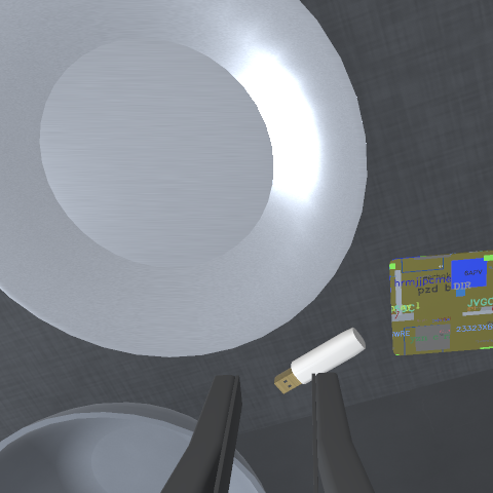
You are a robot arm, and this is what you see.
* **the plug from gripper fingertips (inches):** 4.6
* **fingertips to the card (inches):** 5.6
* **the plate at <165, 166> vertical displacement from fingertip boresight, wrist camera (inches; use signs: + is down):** -1.2
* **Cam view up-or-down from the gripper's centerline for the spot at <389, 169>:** up
